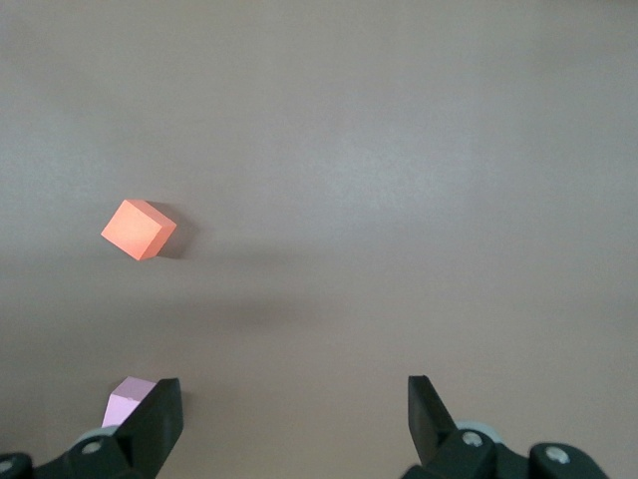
[request] Test item: indicate whether the orange cube located at column 138, row 230 is located left or right of the gripper.
[reply] left
[request] What's the approach-axis offset to the orange cube located at column 138, row 230 from the fingertips? Answer in cm.
[reply] 36.1
